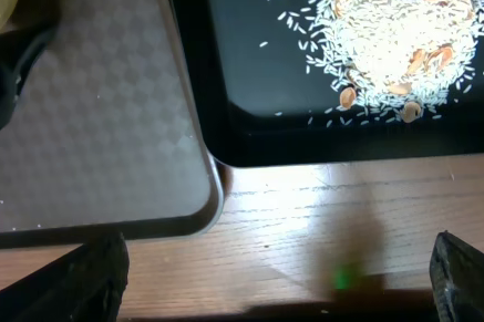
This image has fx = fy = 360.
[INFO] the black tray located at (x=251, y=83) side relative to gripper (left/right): Left
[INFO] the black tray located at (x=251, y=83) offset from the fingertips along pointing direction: 18.4 centimetres
